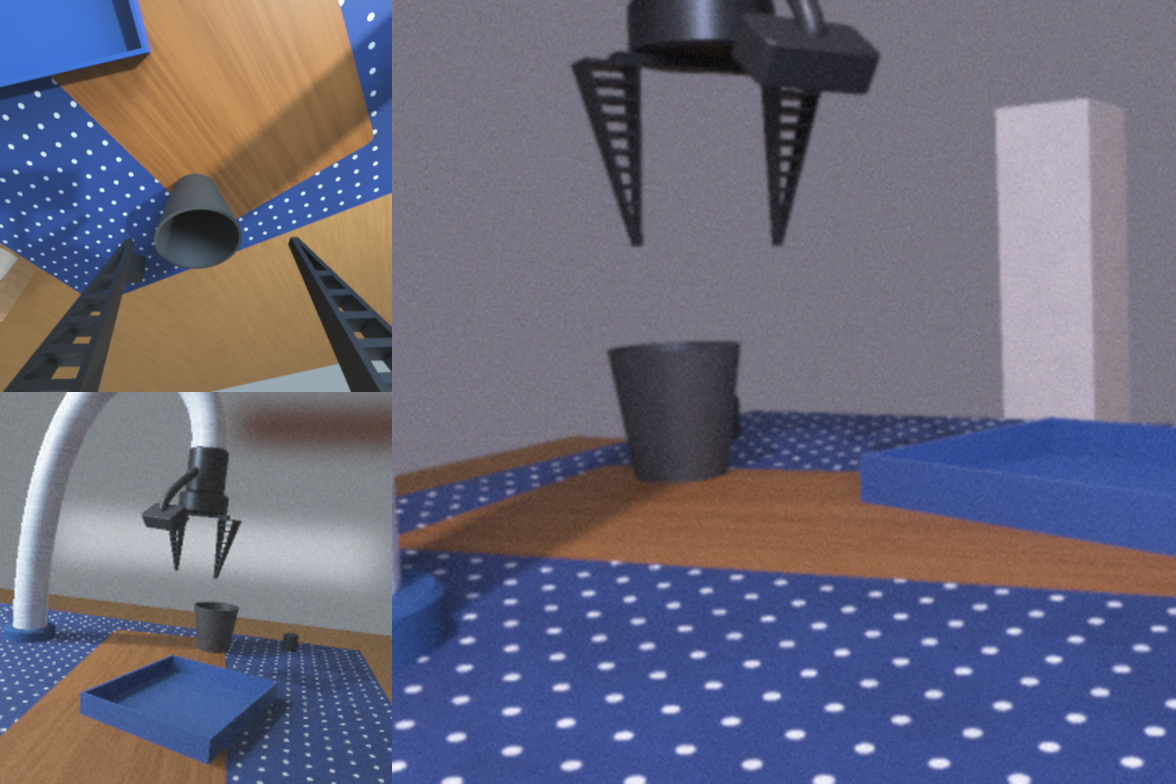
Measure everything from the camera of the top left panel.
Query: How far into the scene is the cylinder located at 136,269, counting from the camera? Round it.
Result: ~31 centimetres
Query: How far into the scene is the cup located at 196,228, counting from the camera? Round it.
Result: ~26 centimetres
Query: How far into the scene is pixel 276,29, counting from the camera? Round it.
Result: ~18 centimetres
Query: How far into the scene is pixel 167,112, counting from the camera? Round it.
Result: ~21 centimetres
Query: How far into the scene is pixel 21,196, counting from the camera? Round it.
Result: ~26 centimetres
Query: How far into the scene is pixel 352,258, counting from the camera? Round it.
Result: ~170 centimetres
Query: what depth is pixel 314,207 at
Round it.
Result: ~29 centimetres
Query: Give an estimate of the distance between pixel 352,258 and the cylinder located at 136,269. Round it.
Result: ~198 centimetres
